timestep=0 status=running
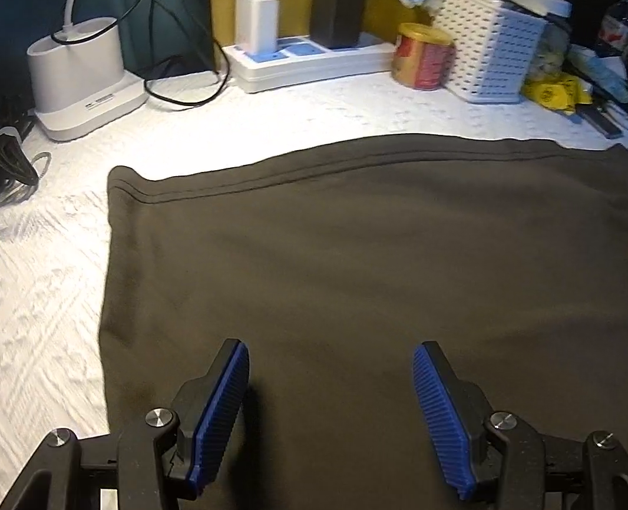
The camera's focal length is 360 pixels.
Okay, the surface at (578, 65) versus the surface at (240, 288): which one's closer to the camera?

The surface at (240, 288), by the look of it.

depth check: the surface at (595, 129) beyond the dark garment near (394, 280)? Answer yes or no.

Yes

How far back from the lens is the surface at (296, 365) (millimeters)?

Depth: 137 mm.

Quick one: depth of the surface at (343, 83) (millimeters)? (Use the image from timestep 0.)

315 mm, roughly.

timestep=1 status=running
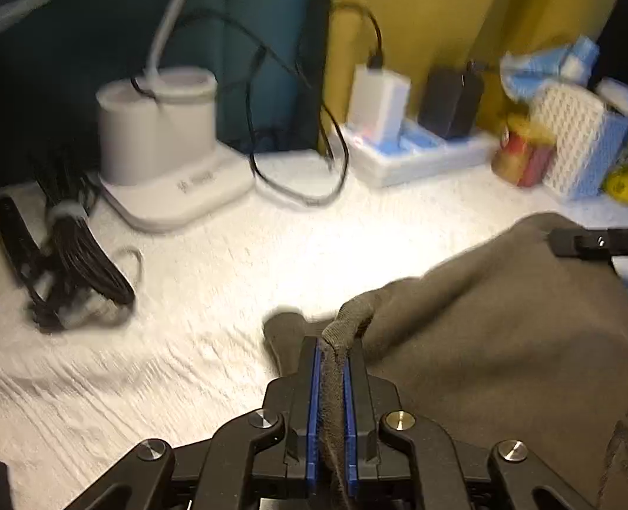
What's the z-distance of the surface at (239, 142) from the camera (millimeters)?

Looks like 286 mm.

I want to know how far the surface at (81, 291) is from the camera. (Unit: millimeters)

Estimated at 157 mm.

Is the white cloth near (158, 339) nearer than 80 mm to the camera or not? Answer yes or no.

No

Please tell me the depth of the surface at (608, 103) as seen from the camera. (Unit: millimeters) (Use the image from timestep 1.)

I'd estimate 255 mm.

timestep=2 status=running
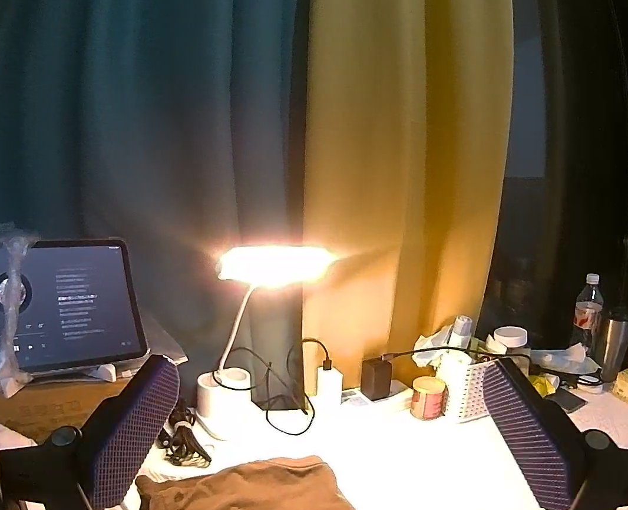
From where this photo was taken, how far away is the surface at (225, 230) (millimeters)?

Looks like 473 mm.

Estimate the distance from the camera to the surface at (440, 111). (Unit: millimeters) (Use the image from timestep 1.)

Somewhere near 295 mm.

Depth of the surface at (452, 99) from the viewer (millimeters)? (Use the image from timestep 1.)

The camera is 279 mm from the surface at (452, 99).

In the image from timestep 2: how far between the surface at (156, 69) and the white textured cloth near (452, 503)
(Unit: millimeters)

Approximately 671 mm.

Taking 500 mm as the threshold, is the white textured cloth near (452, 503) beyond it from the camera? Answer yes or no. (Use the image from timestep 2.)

No

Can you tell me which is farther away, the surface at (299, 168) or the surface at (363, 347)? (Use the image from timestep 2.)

Probably the surface at (363, 347).

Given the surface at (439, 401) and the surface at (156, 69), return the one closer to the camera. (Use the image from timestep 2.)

The surface at (156, 69), I think.

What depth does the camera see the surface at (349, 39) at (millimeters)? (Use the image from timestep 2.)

It's 451 mm away.

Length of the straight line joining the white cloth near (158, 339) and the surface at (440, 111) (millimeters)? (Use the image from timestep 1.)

Roughly 289 mm in a straight line.

